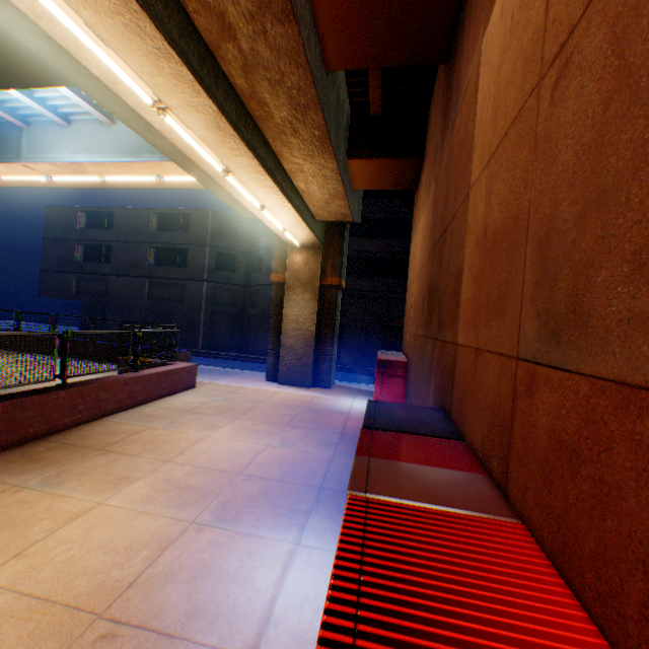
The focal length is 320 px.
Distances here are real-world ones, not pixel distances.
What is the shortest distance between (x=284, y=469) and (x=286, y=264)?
10040mm

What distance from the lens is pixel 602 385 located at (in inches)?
42.2

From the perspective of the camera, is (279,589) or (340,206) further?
(340,206)

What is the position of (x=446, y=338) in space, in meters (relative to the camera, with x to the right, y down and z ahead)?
(1.41, 0.16, 3.74)

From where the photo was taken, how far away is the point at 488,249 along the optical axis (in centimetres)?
244

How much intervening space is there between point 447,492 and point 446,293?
2669mm

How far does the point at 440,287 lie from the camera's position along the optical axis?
14.6ft

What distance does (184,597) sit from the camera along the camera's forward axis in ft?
10.8

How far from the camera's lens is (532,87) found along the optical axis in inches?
73.0

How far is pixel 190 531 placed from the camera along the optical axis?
430 cm

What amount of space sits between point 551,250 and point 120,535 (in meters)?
5.40

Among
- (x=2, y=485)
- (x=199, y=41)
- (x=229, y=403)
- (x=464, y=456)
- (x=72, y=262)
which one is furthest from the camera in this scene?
(x=72, y=262)

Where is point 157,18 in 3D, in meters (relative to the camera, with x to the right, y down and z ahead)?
(-1.95, -3.57, 3.79)

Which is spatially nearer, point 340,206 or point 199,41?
point 199,41

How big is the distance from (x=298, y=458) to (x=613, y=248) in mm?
6697

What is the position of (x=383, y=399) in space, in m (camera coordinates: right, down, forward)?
(1.65, 2.07, 9.00)

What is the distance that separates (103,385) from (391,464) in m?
8.67

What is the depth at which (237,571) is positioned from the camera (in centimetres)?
370

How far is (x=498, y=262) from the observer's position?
2193 millimetres

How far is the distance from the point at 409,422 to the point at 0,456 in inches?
291

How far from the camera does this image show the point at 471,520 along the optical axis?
1537 millimetres

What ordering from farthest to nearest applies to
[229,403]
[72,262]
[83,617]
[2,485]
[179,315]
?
[72,262], [179,315], [229,403], [2,485], [83,617]

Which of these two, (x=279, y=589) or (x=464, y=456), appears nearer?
(x=464, y=456)
